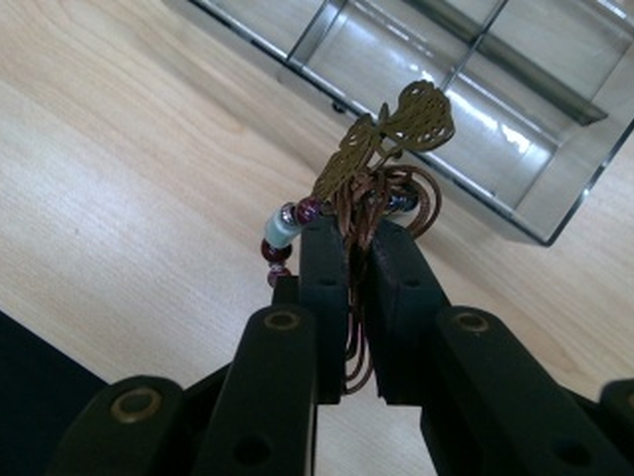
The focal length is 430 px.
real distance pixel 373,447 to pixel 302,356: 16.5 centimetres
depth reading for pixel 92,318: 20.2 centimetres
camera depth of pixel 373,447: 20.4 centimetres
